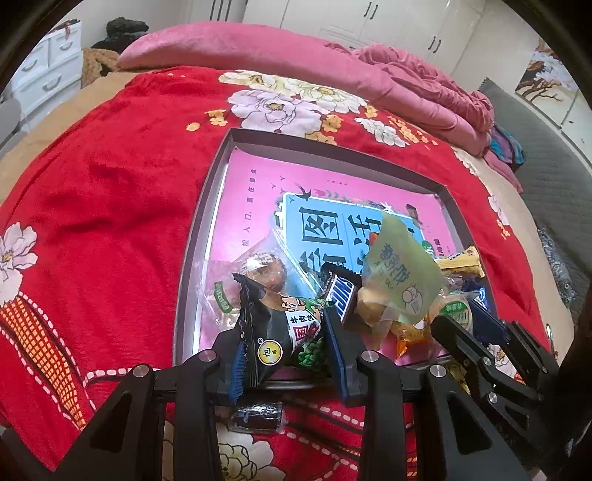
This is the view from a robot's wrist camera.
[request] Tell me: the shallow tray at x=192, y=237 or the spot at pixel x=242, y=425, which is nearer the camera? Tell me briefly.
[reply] The spot at pixel x=242, y=425 is closer.
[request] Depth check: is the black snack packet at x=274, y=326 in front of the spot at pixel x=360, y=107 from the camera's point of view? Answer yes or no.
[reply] Yes.
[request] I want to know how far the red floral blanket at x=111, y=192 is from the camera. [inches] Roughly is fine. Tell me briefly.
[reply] It's 6 inches away.
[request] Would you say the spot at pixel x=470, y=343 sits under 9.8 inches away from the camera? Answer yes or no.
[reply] Yes.
